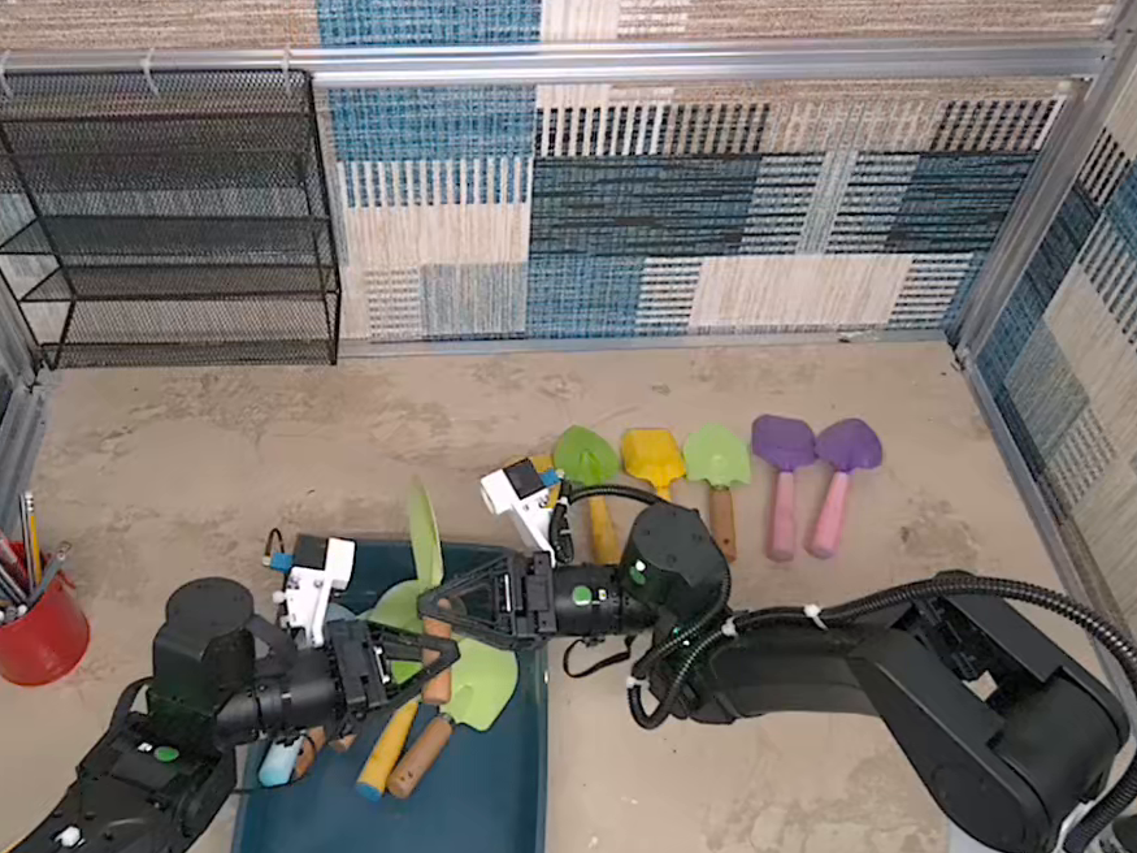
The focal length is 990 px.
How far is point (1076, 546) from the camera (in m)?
1.074
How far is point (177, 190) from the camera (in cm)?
109.7
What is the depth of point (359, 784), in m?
0.851
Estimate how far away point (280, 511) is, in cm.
106.9
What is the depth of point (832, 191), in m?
1.115
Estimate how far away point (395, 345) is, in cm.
125.9
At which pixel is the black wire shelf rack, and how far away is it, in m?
(125, 215), 1.110 m
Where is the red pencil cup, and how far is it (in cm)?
(59, 620), 98.1 cm
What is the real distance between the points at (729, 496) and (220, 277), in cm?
64.3
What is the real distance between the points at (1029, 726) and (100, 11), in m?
0.937
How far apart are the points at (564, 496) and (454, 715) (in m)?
0.252
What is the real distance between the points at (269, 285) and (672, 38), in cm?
53.0
